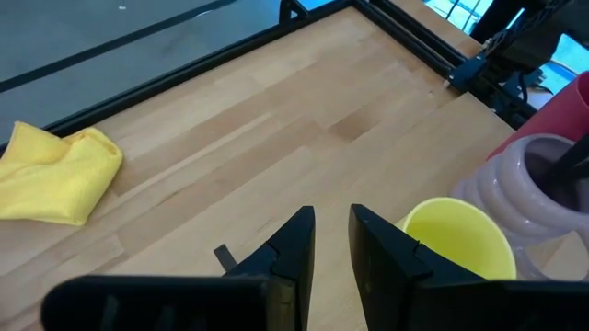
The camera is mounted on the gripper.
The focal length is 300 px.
(1) camera to the red cup @ (x=571, y=110) longer than camera to the surface at (x=136, y=42)? (yes/no)
Solution: no
(2) Is the surface at (x=84, y=72) at a shallower depth than the surface at (x=136, y=227)? (yes/no)
Solution: no
(3) Is it the case that the surface at (x=391, y=36) is closer to the camera than the surface at (x=161, y=262)? (yes/no)
Solution: no
(4) From the surface at (x=136, y=42), how far is the red cup @ (x=571, y=110)? [millimeters] Reply in plain English.
Solution: About 2028 millimetres.
(5) Depth to the surface at (x=441, y=109), please. [millimeters] Reply in plain English.
Solution: 406 millimetres.
(6) please estimate depth for the surface at (x=367, y=25)
[millimeters] Reply in plain English.
Solution: That's 712 millimetres.
(7) How long would a straight line from the surface at (x=367, y=25) to the surface at (x=441, y=109) be? [millimeters] Reply in plain English.
Solution: The distance is about 406 millimetres.
